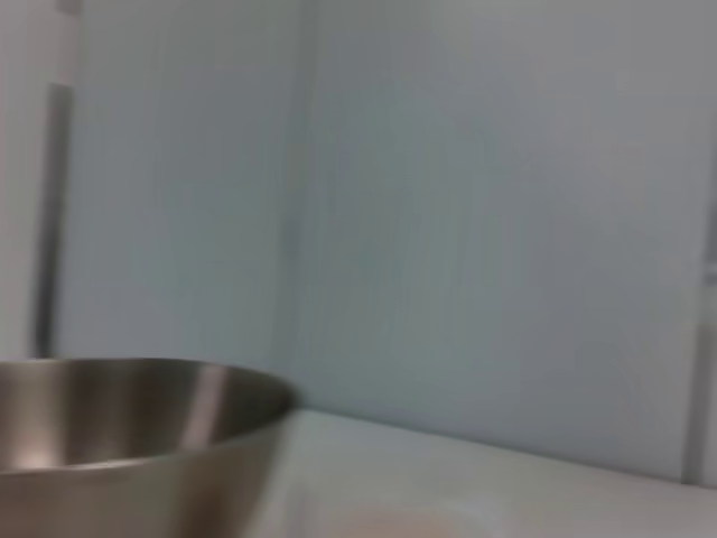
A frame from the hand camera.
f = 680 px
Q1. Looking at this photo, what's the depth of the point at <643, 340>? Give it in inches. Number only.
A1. 22.1

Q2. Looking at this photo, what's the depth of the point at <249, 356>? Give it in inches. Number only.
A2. 31.4

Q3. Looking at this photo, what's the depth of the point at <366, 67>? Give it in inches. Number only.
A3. 27.7

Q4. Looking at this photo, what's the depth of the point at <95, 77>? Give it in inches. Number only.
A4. 36.8

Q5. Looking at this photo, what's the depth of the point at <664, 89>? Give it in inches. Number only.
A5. 21.7

